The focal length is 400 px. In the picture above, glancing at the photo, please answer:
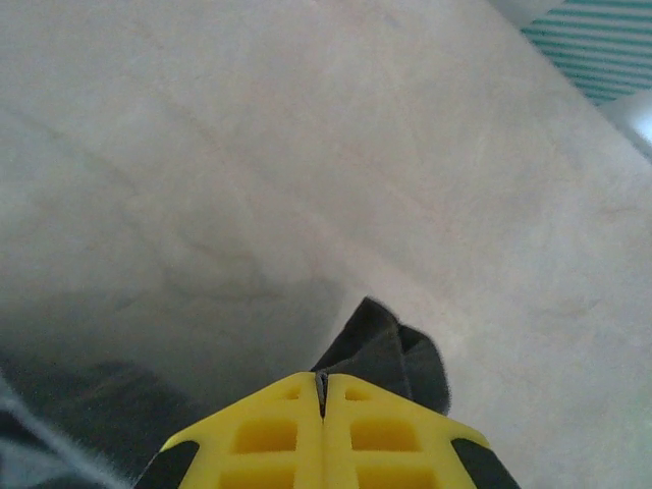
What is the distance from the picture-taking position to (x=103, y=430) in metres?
0.20

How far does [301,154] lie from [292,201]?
0.092 ft

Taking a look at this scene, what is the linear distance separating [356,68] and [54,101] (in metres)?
0.17

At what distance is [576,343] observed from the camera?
297 millimetres

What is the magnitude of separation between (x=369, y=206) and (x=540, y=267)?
139mm

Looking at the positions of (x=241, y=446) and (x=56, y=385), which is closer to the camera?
(x=241, y=446)

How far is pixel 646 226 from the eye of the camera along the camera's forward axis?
310 millimetres

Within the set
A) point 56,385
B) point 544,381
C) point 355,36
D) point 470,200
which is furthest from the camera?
point 544,381

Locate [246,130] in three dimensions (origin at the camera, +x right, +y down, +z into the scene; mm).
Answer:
(-42, -65, 226)

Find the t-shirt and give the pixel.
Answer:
[392, 351]

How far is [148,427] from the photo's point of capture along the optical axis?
0.700 feet

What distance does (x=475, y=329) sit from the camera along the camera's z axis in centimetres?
27.3

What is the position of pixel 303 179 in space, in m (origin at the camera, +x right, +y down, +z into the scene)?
(-0.010, -0.039, 0.236)

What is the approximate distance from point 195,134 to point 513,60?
0.22 meters

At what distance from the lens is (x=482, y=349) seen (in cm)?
27.5

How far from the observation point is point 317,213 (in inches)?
9.41

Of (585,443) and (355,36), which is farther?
(585,443)

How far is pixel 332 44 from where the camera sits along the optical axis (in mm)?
236
